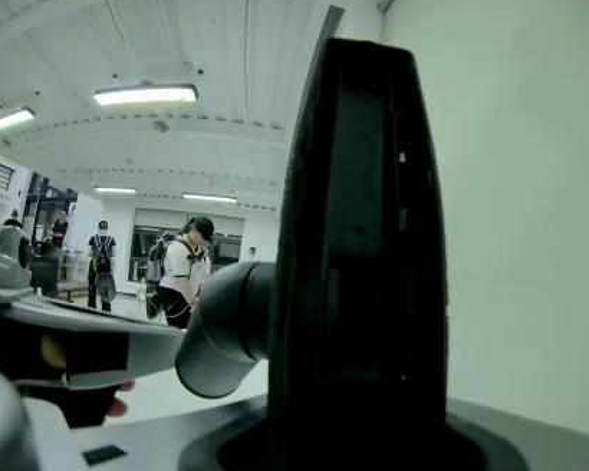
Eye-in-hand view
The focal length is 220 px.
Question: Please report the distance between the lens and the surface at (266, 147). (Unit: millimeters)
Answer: about 3480 millimeters

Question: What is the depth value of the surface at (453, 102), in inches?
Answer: about 13.3 inches

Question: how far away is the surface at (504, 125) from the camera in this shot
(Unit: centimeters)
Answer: about 20.8 centimeters

